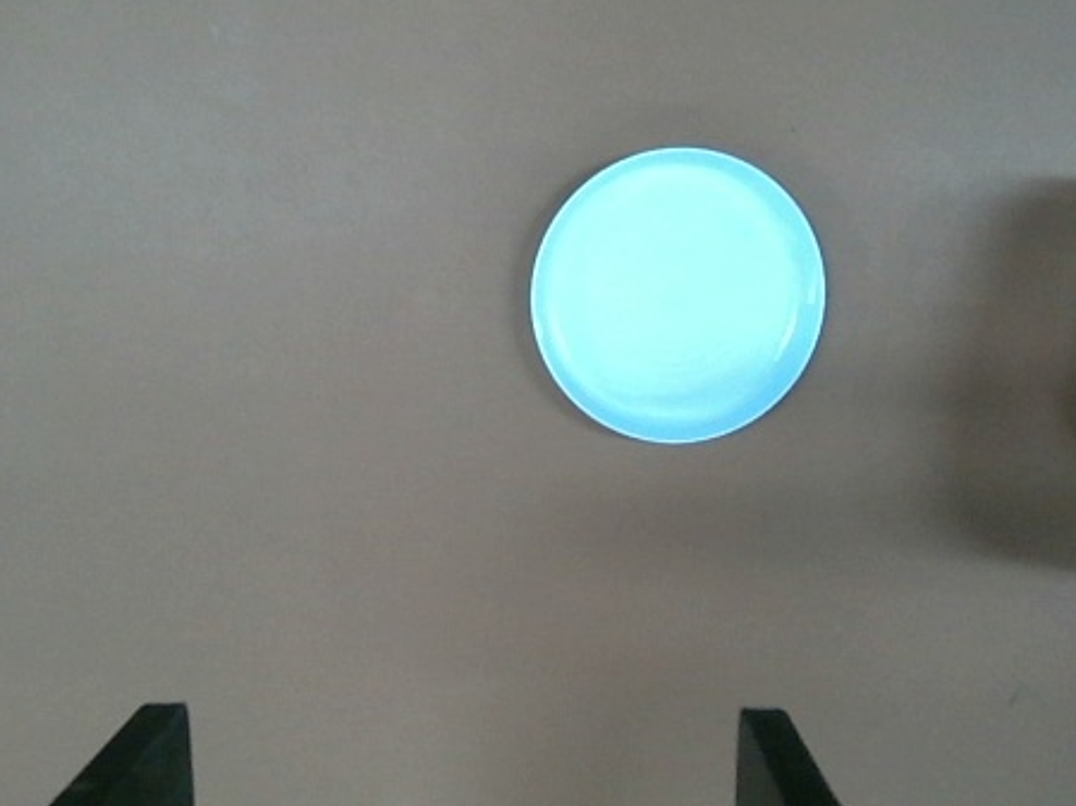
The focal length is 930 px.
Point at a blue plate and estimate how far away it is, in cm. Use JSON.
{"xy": [675, 285], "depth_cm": 59.9}
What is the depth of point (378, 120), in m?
0.585
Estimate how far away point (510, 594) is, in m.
0.636
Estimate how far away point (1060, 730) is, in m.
0.651
